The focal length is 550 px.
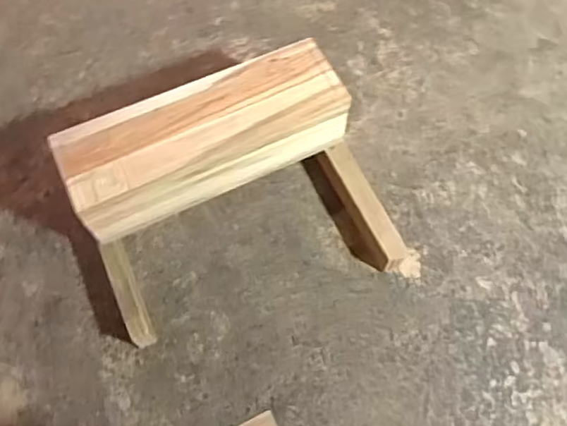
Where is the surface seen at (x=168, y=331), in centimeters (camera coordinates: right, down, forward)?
(-30.3, 31.0, 144.6)

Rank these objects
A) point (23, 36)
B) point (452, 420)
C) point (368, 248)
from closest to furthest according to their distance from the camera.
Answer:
point (452, 420), point (368, 248), point (23, 36)

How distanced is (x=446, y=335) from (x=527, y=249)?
33.9 cm

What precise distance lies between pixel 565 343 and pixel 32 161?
1.613m

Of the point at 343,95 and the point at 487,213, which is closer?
the point at 343,95

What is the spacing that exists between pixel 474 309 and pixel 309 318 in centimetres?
43.4

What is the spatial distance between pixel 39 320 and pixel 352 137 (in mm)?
1033

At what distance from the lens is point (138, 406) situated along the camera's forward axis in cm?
137.0

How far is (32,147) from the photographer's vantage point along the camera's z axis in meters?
1.728

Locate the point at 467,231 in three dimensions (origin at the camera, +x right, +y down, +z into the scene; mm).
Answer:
(517, 52, 1544)

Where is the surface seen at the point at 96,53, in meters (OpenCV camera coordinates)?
(-0.606, -0.517, 1.789)

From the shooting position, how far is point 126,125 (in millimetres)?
1339

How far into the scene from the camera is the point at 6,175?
170.6cm

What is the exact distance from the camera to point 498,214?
1563 mm

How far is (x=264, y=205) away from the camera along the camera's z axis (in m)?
1.579

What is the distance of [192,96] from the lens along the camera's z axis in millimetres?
1399

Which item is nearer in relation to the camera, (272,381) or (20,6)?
(272,381)

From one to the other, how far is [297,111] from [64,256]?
79.1cm

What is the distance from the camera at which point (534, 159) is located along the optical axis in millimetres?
1628

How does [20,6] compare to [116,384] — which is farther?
[20,6]

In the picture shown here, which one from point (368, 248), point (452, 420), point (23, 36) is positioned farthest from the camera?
point (23, 36)

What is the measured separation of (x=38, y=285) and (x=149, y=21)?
938mm

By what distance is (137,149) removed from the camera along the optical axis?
1.301 m
